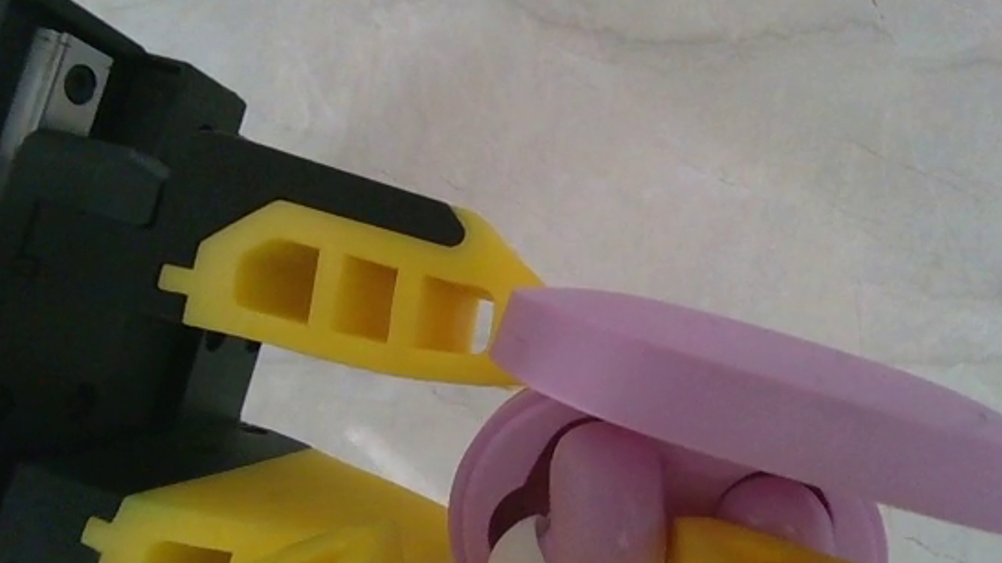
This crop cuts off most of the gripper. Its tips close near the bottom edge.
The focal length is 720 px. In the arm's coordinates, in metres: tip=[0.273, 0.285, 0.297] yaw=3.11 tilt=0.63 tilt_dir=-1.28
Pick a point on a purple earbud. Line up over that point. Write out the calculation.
Purple earbud: pixel (604, 510)
Going straight down, the gripper lands at: (533, 556)
Error right in the image ≈ 0.011 m
Error up in the image ≈ 0.007 m
Image right, in the arm's axes = (cos(yaw), sin(yaw)) = (cos(3.11), sin(3.11)) = (-1.000, 0.032)
Image up, in the arm's axes = (-sin(yaw), cos(yaw)) = (-0.032, -1.000)
Move = error right * image right + error up * image up = 0.011 * (-1.000, 0.032) + 0.007 * (-0.032, -1.000) = (-0.011, -0.007) m
Target = tip + move = (0.273, 0.285) + (-0.011, -0.007) = (0.262, 0.278) m
Length of the move = sqrt((-0.011)^2 + (-0.007)^2) = 0.013 m
Lined up before the move (within 0.02 m)? 0.013 < 0.02, so yes
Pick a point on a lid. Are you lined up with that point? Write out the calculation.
Lid: pixel (769, 402)
Going straight down, the gripper lands at: (533, 556)
Error right in the image ≈ 0.028 m
Error up in the image ≈ 0.020 m
Image right, in the arm's axes = (cos(yaw), sin(yaw)) = (cos(3.11), sin(3.11)) = (-1.000, 0.032)
Image up, in the arm's axes = (-sin(yaw), cos(yaw)) = (-0.032, -1.000)
Move = error right * image right + error up * image up = 0.028 * (-1.000, 0.032) + 0.020 * (-0.032, -1.000) = (-0.029, -0.019) m
Target = tip + move = (0.273, 0.285) + (-0.029, -0.019) = (0.244, 0.266) m
Length of the move = sqrt((-0.029)^2 + (-0.019)^2) = 0.035 m
Lined up (within 0.02 m)? 0.035 >= 0.02, so no
